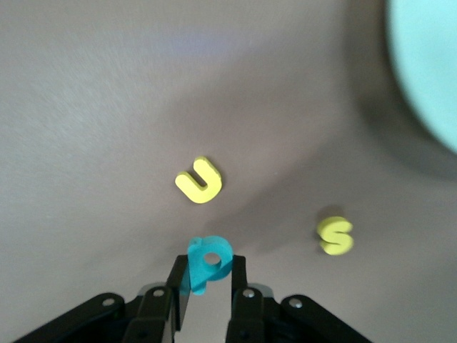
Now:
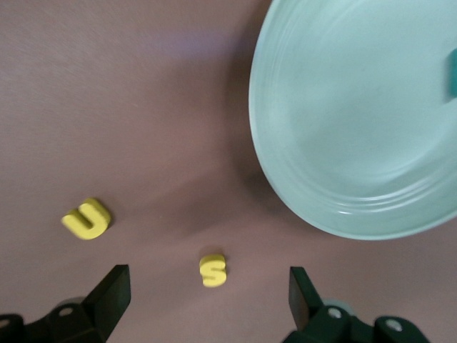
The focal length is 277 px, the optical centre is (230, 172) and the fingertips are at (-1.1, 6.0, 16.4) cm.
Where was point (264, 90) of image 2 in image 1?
out of view
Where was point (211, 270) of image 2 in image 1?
[334, 234]
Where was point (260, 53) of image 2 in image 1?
out of view
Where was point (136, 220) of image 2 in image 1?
[251, 179]
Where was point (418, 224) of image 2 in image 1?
out of view
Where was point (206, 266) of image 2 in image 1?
[328, 230]
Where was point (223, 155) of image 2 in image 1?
[344, 93]
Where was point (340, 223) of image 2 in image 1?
out of view
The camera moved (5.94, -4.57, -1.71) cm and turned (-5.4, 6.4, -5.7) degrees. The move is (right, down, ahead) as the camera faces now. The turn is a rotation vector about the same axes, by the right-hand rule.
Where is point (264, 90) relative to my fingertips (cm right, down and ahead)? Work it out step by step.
Match in image 1: out of view, so can't triangulate
Estimated depth ≈ 15.9 cm
Right of the camera = (x − centre x) × depth ÷ focal length = (264 − 230) × 15.9 ÷ 277 = 2.0 cm
Down from the camera = (y − centre y) × depth ÷ focal length = (90 − 172) × 15.9 ÷ 277 = -4.7 cm
From the fingertips = (right, down, depth) − fingertips = (2.0, -4.7, 15.9) − (-1.1, 6.0, 16.4) = (3.1, -10.7, -0.5) cm
If I closed now, would that point be between the fingertips? no
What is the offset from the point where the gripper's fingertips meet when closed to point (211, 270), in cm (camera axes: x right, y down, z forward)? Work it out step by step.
Match in image 1: (334, 234)
Lens distortion: small
With the camera's turn undone = (334, 234) rotated by (5.4, -6.4, 5.7) degrees = (294, 213)
Disparity in x = 294 − 211 = 83 px
Pixels from centre = 294 − 230 = 64 px
Depth = (focal length × move right − pixels from centre × move ahead) ÷ disparity = (277 × 5.94 − 64 × (-1.71)) ÷ 83 = (1645.38 − (-109.44)) ÷ 83 = 1754.82 ÷ 83 = 21.1 cm
Right of the camera = (x − centre x) × depth ÷ focal length = (211 − 230) × 21.1 ÷ 277 = -1.4 cm
Down from the camera = (y − centre y) × depth ÷ focal length = (270 − 172) × 21.1 ÷ 277 = 7.5 cm
From the fingertips = (right, down, depth) − fingertips = (-1.4, 7.5, 21.1) − (-1.1, 6.0, 16.4) = (-0.3, 1.5, 4.7) cm
If I closed now, would that point be between the fingertips? no
